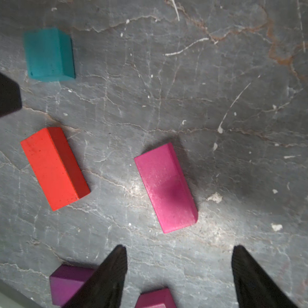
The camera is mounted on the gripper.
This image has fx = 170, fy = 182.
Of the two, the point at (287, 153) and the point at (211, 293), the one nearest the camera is the point at (287, 153).
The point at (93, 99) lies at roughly 15 cm from the camera.
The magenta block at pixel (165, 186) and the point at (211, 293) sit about 10 cm from each other.
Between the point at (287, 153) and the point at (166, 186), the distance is 9 cm.
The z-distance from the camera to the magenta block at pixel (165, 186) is 13 cm.
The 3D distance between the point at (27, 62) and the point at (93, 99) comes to 5 cm.
